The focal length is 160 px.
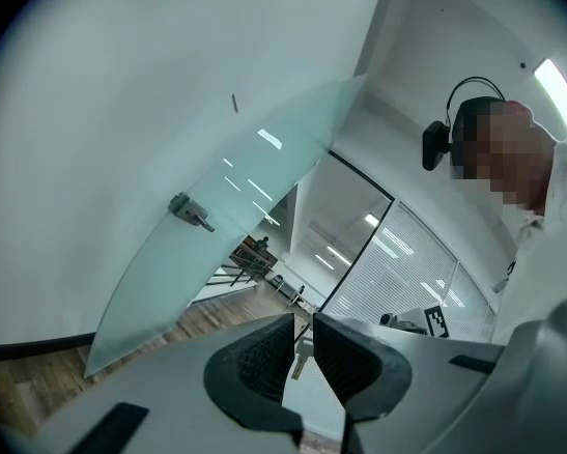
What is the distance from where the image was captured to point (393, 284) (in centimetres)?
119.0

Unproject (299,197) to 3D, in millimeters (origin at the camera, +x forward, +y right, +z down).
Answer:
(2669, 261, -511)

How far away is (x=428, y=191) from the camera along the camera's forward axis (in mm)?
1390

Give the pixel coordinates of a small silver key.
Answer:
(300, 361)

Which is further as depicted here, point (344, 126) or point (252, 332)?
point (344, 126)

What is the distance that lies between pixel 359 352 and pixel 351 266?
1337mm

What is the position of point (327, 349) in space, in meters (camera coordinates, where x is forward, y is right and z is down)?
(0.076, 0.025, 0.074)

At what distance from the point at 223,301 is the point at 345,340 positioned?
298.0 centimetres

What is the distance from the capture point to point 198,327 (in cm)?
142.4

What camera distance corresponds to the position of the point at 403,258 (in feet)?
4.100

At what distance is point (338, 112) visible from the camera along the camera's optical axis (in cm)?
99.4

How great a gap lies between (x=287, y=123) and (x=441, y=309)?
0.841m

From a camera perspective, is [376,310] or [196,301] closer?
[376,310]

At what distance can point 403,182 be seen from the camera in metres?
1.429

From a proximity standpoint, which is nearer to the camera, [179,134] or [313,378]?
[179,134]

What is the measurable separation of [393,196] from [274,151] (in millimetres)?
1339

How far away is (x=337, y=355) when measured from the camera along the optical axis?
67 millimetres

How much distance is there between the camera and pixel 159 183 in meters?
0.478
